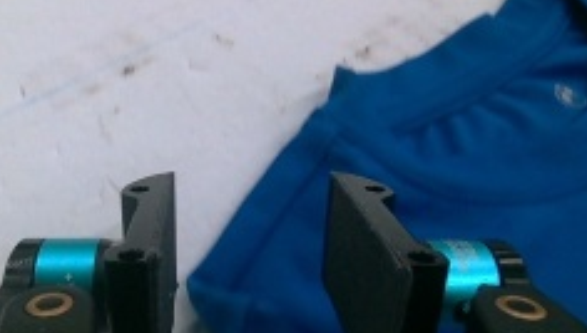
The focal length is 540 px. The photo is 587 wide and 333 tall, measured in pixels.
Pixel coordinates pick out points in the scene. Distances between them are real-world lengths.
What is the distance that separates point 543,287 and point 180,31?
0.399ft

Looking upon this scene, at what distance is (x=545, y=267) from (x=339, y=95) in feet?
0.221

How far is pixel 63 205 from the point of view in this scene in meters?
0.118

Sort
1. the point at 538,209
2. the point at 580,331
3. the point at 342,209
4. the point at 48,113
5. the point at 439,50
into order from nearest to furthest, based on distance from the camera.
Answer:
the point at 580,331, the point at 342,209, the point at 48,113, the point at 538,209, the point at 439,50

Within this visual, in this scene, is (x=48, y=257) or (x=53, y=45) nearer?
(x=48, y=257)

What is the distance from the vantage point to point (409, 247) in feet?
0.265

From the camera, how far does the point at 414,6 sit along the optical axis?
210 mm

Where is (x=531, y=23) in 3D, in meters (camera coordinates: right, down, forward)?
(0.081, -0.049, 0.208)

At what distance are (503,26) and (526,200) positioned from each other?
0.074 m

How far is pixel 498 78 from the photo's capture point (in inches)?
7.26

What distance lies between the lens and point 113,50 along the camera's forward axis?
15.3 centimetres

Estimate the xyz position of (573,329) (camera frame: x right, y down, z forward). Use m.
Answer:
(0.035, 0.021, 0.073)

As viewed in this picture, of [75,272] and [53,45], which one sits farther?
[53,45]

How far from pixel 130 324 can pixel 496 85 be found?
146 mm

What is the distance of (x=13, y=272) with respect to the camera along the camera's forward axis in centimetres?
7.5

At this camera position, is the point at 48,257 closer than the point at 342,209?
Yes

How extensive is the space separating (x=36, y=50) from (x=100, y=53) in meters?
0.018

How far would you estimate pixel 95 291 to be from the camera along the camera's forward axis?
7.6 centimetres

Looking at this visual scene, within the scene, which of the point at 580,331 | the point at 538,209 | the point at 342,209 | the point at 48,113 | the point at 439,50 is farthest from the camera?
the point at 439,50

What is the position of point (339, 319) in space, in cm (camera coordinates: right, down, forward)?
(0.8, 2.7, 9.7)

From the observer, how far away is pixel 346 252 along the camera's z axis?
9.5 cm

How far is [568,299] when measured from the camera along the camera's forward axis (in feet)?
0.458

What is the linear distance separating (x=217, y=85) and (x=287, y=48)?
1.20 inches
